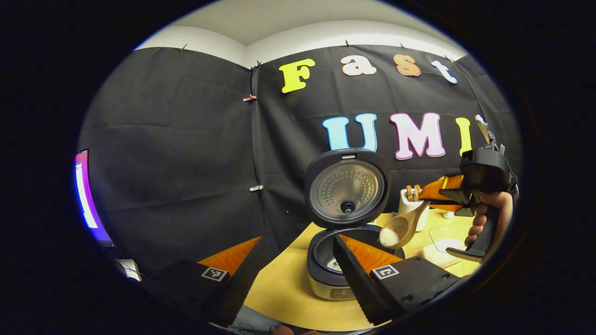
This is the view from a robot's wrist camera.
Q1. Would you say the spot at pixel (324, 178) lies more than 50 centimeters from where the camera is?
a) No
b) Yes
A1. a)

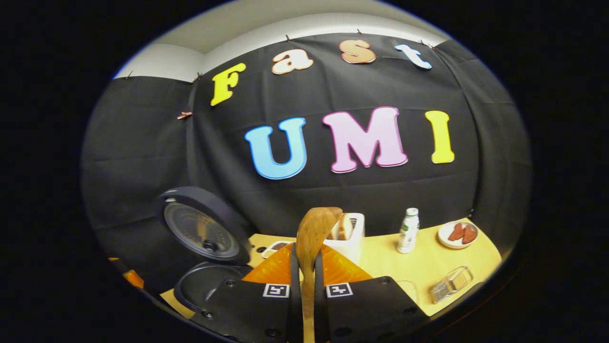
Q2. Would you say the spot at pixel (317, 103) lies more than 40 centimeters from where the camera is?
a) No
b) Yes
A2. b)

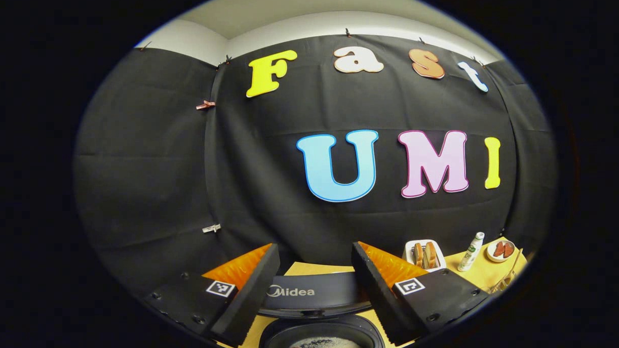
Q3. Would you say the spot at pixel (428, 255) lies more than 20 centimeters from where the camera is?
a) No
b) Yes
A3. b)

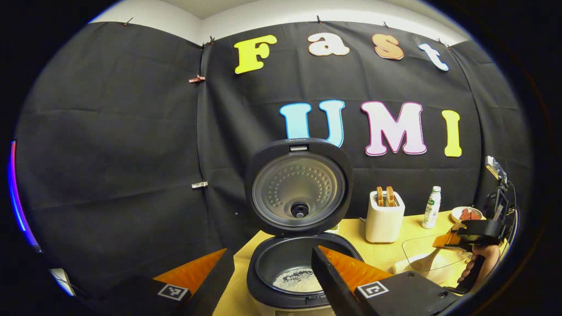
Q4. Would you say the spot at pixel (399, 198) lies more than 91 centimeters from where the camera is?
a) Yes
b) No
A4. b)

